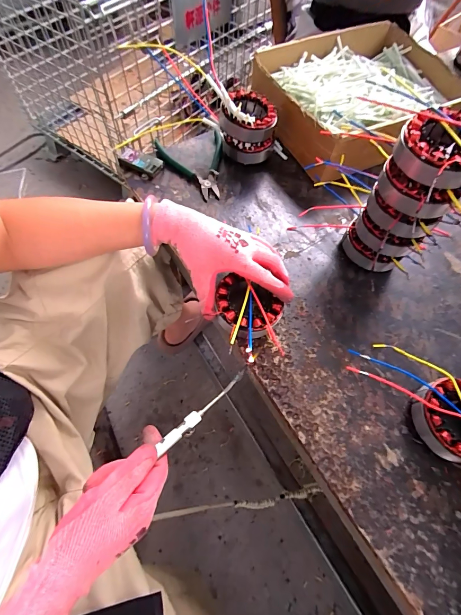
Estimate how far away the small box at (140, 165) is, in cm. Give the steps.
Edges: (117, 154), (160, 172)
Actual span ≈ 7.6 cm
Span in pixels = √((160 − 117)² + (172 − 154)²) = 47 px
Focal length ≈ 320 px
Depth = focal length × actual span / span in pixels = 320 × 7.6 / 47 = 51.7 cm
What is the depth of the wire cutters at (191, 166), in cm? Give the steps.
Edges: (206, 131), (206, 202)
Actual span ≈ 11.7 cm
Span in pixels = 202 − 131 = 71 px
Depth = focal length × actual span / span in pixels = 320 × 11.7 / 71 = 52.7 cm
